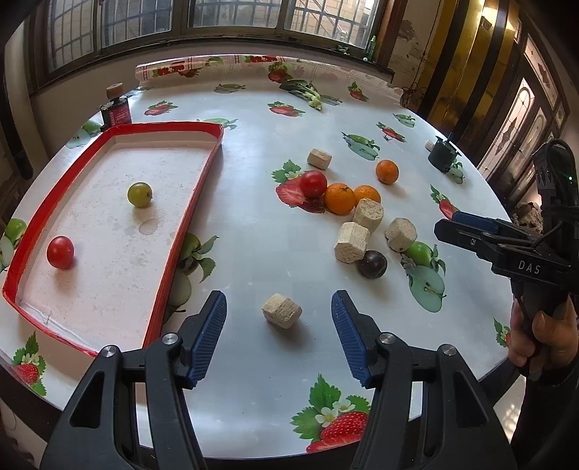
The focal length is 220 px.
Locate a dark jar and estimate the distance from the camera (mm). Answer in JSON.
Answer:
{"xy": [115, 110], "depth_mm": 271}

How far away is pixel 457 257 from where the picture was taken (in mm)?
235

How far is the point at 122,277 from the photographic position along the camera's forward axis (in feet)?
0.511

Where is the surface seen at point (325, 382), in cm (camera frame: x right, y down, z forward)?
(3.5, 10.6, 13.6)

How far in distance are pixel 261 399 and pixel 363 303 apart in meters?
0.116

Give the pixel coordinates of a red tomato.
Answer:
(60, 252)

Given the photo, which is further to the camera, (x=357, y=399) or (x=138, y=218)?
(x=138, y=218)

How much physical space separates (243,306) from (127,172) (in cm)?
22.7

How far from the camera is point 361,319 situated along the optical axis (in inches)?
3.47

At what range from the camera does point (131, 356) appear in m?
0.065

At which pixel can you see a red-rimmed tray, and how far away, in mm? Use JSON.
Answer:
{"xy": [180, 231], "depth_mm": 162}

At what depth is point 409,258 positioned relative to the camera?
0.720 feet

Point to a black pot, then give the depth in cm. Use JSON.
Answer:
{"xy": [442, 155], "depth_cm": 36.4}

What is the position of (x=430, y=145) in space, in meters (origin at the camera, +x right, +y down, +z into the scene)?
(0.387, -0.233, 0.435)

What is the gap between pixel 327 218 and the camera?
0.768 ft

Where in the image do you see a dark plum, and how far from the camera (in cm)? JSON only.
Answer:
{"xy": [371, 264], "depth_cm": 18.0}

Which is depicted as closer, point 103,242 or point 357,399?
point 357,399

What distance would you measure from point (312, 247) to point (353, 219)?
54mm

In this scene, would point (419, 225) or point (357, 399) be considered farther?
point (419, 225)

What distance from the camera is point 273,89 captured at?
0.500 meters

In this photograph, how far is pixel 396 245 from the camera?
214mm

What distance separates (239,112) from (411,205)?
0.341 meters

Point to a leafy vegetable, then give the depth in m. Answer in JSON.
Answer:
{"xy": [308, 92], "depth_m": 0.465}
